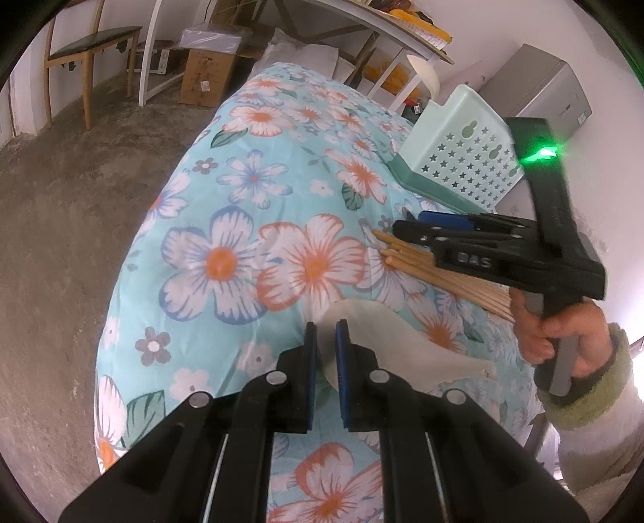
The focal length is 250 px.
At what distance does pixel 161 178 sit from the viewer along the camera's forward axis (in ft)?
2.123

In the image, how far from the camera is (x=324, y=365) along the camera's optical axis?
4.47 inches

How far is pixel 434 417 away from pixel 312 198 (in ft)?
0.477

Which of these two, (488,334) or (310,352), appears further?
(488,334)

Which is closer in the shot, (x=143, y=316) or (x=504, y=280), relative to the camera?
(x=143, y=316)

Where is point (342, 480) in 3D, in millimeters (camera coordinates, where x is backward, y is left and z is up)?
(-88, -10, -102)

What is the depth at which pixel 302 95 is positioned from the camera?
0.259 meters

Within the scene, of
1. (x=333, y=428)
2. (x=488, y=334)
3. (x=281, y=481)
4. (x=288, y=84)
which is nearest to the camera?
(x=281, y=481)

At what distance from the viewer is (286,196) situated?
0.155 metres

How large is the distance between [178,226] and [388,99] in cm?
176.7

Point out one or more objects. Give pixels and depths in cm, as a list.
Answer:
- white spoon (386,342): 13.3 cm

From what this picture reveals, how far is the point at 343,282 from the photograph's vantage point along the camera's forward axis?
14.3 cm

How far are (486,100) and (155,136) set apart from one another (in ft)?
7.449

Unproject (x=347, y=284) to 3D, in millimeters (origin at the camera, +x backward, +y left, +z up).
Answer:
(-144, -15, -8)

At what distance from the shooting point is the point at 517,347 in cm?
21.9

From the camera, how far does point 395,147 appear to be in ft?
1.017

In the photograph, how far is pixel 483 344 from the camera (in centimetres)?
18.4

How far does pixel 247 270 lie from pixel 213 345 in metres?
0.043
